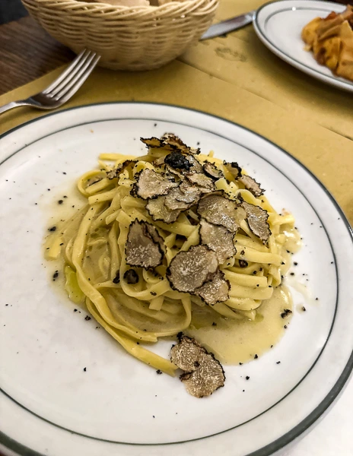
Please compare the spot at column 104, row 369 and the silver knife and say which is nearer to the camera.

The spot at column 104, row 369

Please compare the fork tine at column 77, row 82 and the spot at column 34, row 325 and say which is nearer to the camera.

The spot at column 34, row 325

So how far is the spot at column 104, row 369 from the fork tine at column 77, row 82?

Around 263 mm

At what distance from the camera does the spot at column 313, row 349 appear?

Around 359 mm

